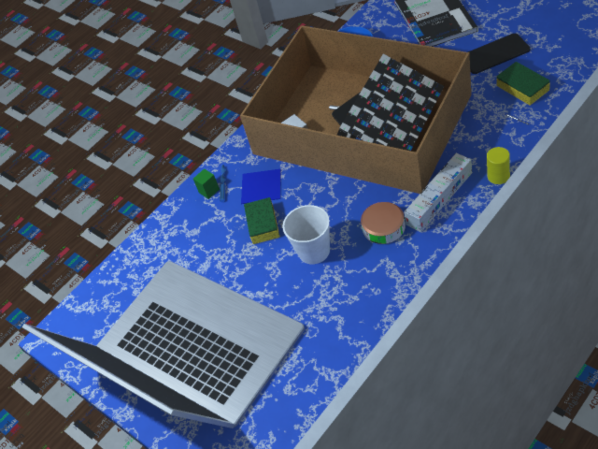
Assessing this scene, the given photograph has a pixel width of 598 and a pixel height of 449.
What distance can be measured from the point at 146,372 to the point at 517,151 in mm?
865

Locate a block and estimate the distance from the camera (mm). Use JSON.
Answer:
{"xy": [206, 183], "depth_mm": 1829}

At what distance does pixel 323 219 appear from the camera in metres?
1.674

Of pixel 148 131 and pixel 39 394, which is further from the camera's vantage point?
pixel 148 131

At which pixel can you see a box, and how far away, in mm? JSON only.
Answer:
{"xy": [438, 192], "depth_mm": 1695}

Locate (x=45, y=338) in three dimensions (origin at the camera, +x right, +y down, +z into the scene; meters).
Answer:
(-0.426, 0.191, 1.451)

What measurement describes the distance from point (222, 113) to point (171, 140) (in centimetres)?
21.8

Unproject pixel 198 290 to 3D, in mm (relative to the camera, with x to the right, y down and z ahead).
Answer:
(-197, 129, 1696)

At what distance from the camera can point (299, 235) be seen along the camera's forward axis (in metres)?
1.712

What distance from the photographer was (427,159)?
1729 mm

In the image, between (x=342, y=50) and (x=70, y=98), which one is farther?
(x=70, y=98)

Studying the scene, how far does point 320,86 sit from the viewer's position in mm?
2009

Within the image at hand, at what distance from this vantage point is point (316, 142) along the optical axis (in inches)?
70.03

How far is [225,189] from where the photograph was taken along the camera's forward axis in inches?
73.53

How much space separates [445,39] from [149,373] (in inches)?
40.64

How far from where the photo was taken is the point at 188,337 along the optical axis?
1630 millimetres

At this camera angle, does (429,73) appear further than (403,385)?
Yes

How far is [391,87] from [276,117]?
0.288 m

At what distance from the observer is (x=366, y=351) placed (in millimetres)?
1553
